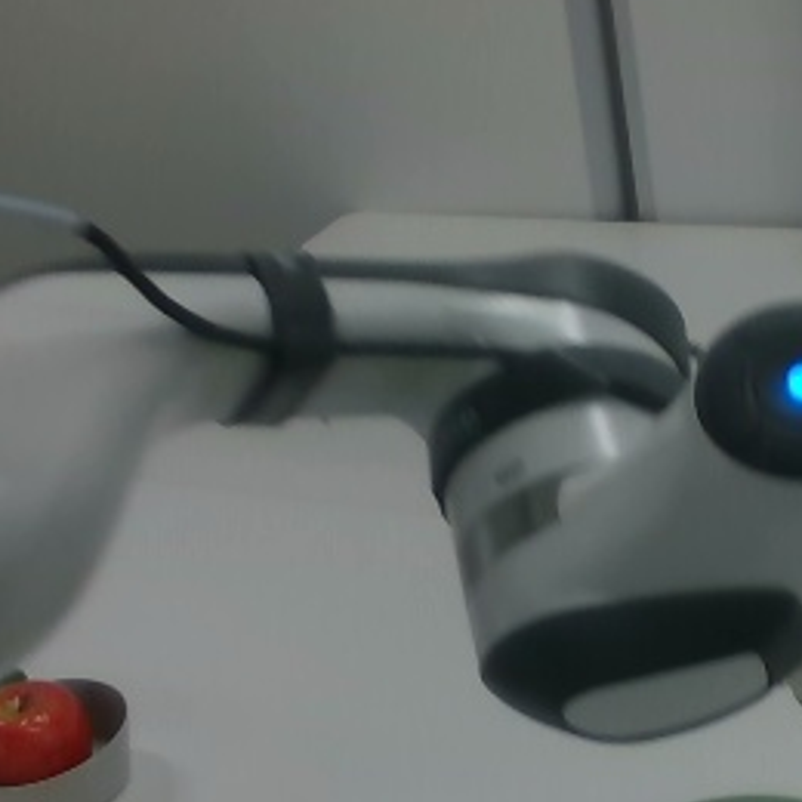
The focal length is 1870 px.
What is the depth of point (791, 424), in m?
0.565
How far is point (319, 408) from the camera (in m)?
0.654
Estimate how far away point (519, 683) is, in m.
0.620
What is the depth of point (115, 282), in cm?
57.8
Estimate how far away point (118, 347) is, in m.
0.556
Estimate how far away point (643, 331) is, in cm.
65.8
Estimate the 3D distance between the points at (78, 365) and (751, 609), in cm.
22.0
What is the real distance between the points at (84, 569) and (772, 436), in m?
0.206
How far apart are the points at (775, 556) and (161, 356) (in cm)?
19.9
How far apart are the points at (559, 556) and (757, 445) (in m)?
0.078
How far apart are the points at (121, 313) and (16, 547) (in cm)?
9.6
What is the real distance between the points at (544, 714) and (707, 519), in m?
0.095
